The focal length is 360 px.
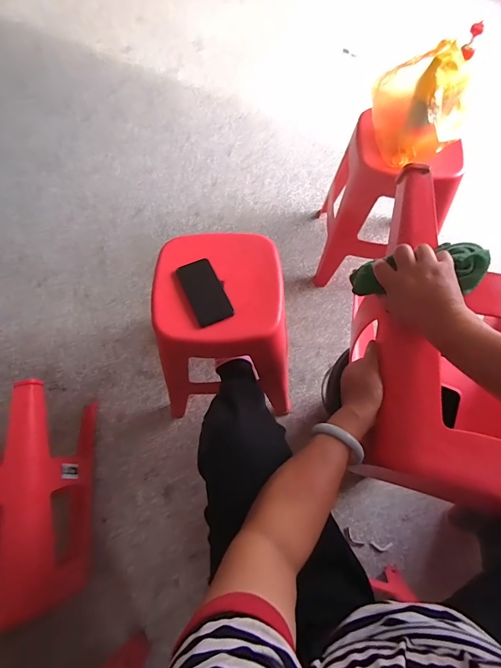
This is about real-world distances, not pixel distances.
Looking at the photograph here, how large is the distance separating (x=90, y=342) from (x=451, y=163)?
1.177m

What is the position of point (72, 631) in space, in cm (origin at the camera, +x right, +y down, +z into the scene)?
(-60.6, 101.7, 123.7)

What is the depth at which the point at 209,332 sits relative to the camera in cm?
76.2

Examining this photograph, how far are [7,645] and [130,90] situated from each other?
2.211m

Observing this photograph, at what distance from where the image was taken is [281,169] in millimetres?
1571

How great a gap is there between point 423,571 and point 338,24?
103.40 inches

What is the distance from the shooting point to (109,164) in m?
1.570

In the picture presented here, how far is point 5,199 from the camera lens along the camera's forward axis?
4.723 feet

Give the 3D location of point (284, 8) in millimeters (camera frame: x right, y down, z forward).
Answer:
(200, -1900, 2114)

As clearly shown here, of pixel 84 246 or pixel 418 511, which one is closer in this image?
pixel 418 511

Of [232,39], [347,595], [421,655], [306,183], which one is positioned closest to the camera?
[421,655]

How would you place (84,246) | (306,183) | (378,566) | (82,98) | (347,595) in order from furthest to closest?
(82,98) > (306,183) > (84,246) > (378,566) > (347,595)

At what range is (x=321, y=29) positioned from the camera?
2.056m

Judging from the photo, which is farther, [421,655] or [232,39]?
[232,39]

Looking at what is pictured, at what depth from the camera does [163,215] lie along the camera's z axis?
1440mm

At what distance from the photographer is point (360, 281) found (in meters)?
0.567

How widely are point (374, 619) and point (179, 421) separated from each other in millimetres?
828

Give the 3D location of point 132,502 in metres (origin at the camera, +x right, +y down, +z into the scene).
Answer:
(-0.358, 0.510, 1.098)

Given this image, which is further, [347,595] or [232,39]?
[232,39]

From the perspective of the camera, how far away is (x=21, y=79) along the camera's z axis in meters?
1.822

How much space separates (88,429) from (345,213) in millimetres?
1040

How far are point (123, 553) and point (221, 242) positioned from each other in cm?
89.9

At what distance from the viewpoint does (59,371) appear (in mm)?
1249
